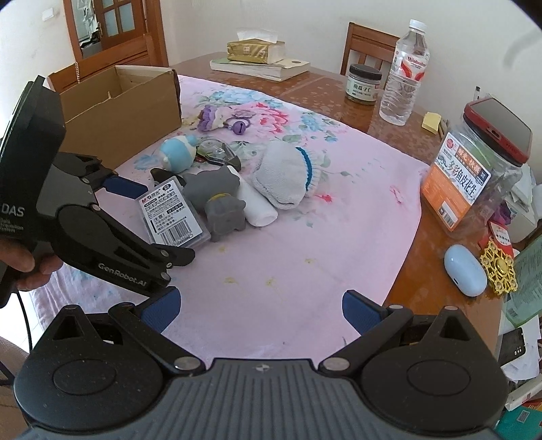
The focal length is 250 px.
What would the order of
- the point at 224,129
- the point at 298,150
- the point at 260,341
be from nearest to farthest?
1. the point at 260,341
2. the point at 298,150
3. the point at 224,129

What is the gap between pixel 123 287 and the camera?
13.9 centimetres

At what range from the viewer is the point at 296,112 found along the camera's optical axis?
0.409 meters

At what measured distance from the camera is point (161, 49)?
5.420 ft

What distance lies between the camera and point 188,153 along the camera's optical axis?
0.285m

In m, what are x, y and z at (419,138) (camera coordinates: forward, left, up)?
(0.387, -0.298, 0.178)

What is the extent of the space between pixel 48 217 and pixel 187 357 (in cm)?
11.9

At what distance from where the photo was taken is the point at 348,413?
37mm

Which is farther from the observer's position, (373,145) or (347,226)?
(373,145)

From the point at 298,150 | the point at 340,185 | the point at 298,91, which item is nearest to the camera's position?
the point at 298,150

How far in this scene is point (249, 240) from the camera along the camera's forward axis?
0.243 meters

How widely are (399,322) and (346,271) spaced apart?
0.151 metres

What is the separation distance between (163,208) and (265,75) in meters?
0.473

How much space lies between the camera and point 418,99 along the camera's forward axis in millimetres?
944

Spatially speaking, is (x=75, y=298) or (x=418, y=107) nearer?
(x=75, y=298)

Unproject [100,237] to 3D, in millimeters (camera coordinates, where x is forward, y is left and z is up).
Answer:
(133, 100, -3)

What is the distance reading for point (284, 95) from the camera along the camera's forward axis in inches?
18.41

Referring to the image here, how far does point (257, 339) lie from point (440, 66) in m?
1.321

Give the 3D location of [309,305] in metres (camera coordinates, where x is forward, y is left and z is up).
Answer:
(0.202, -0.039, -0.061)

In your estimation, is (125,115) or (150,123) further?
(150,123)

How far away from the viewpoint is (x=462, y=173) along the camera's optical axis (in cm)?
20.4

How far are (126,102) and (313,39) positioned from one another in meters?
1.292

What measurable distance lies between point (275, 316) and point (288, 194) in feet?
0.384
